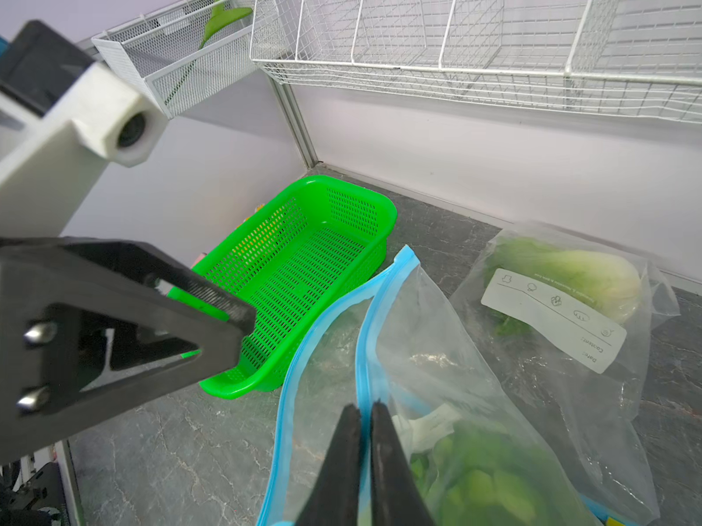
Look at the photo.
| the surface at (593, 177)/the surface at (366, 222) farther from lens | the surface at (366, 222) |
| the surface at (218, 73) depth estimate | 49.5 cm |
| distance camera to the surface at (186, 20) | 52.9 cm |
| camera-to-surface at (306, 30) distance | 55.2 cm |
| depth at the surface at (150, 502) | 40.6 cm |
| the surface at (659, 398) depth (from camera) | 32.1 cm |
